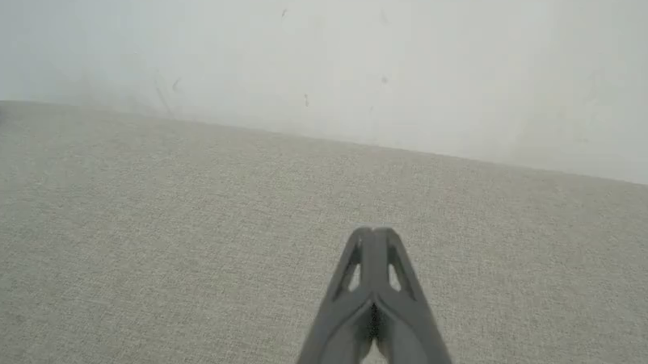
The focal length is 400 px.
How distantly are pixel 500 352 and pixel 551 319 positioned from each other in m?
0.054

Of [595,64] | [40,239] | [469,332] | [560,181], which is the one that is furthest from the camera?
[595,64]

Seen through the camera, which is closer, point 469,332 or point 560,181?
point 469,332

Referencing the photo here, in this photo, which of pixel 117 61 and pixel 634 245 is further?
pixel 117 61

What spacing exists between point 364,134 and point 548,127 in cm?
28.7

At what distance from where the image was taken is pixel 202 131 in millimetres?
530

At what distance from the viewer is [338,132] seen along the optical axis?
26.56 inches

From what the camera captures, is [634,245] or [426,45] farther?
[426,45]

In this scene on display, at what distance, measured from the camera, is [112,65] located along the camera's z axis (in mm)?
727

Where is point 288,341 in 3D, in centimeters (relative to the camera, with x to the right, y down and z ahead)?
(-2.3, 10.2, 25.7)

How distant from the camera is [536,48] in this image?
516 mm

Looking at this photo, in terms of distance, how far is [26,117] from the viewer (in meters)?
0.562

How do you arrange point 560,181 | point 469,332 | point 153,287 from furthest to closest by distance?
point 560,181 > point 153,287 > point 469,332

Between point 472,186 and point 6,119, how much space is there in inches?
23.17

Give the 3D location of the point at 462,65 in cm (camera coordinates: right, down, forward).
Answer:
(19.8, -16.8, 55.7)

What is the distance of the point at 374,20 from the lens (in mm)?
561

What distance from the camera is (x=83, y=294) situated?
29.1 centimetres

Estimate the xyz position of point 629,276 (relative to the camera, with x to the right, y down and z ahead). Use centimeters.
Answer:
(25.8, 8.0, 30.4)

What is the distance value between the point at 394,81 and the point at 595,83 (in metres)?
0.286

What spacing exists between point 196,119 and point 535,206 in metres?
0.580

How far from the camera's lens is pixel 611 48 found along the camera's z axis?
1.596ft

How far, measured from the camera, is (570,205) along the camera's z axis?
39.3 cm

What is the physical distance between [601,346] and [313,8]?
1.734 ft
